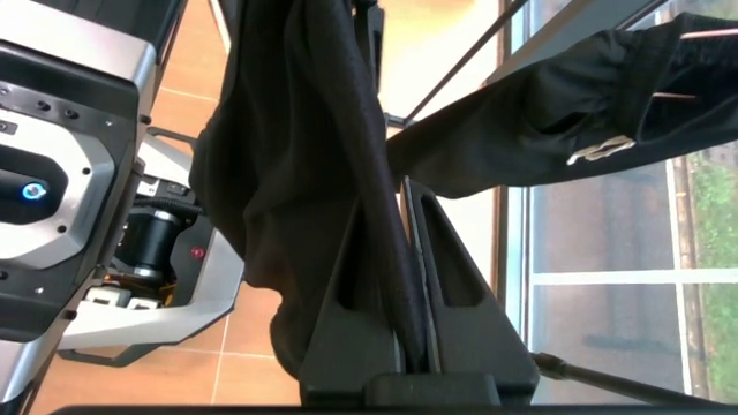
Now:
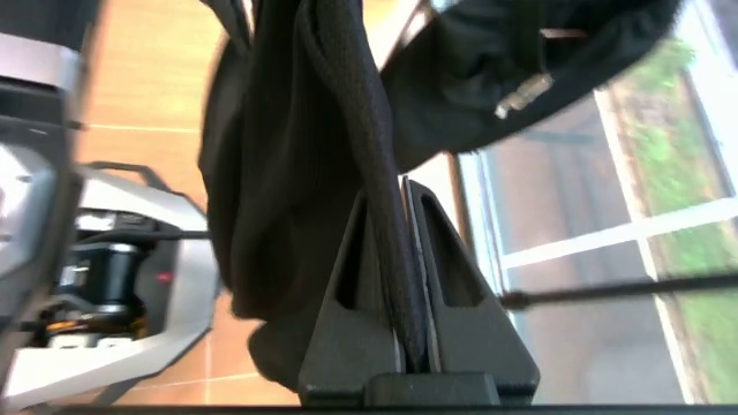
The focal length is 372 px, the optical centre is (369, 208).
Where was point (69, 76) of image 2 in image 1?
[147, 72]
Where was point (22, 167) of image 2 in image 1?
[85, 157]
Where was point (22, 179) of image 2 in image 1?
[84, 171]
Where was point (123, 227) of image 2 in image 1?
[167, 196]
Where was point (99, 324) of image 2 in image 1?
[132, 282]
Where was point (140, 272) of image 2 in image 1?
[176, 242]
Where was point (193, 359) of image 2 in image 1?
[212, 333]
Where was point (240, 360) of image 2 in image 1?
[255, 340]
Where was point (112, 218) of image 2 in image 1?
[157, 184]
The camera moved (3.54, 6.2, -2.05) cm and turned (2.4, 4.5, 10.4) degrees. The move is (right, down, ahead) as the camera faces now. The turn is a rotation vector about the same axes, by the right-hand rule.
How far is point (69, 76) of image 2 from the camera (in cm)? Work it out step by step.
Same point in image 1: (147, 72)
Lens distortion: too large to triangulate
Estimated depth ≈ 39.8 cm
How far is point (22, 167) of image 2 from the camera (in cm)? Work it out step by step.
Same point in image 1: (85, 157)
Lens distortion: too large to triangulate
Estimated depth ≈ 36.7 cm
